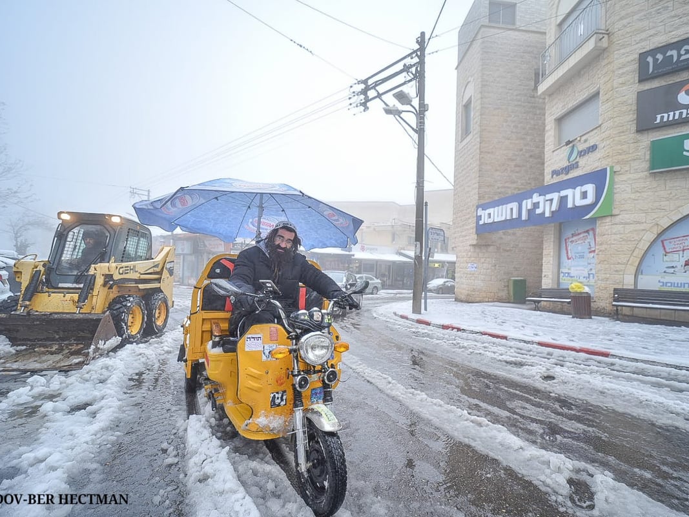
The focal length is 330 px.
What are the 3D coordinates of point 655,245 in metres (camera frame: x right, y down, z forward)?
(8.94, -0.38, 9.11)

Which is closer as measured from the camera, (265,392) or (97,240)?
(265,392)

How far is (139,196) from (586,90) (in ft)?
150

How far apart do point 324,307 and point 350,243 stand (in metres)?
7.07

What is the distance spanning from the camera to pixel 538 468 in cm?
253

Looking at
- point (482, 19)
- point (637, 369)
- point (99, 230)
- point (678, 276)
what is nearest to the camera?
point (637, 369)

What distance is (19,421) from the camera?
3.26m

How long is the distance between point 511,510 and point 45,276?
7.62 metres

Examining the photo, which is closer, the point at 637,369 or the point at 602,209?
the point at 637,369

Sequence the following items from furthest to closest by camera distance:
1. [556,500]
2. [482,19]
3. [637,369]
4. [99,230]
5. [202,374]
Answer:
[482,19]
[99,230]
[637,369]
[202,374]
[556,500]

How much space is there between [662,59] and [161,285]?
14563mm

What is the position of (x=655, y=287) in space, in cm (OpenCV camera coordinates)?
(891, 84, 906)

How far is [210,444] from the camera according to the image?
9.23ft

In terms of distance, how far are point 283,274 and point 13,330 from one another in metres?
4.70

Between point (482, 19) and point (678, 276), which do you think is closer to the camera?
point (678, 276)

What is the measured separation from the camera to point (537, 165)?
615 inches

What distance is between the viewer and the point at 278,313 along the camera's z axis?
252 cm

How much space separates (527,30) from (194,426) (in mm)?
20490

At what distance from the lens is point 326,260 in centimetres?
3050

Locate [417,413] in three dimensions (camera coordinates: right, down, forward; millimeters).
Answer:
(806, 1693, 3606)

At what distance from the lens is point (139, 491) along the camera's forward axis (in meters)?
2.30

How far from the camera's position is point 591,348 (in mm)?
6043

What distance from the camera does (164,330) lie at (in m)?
7.83
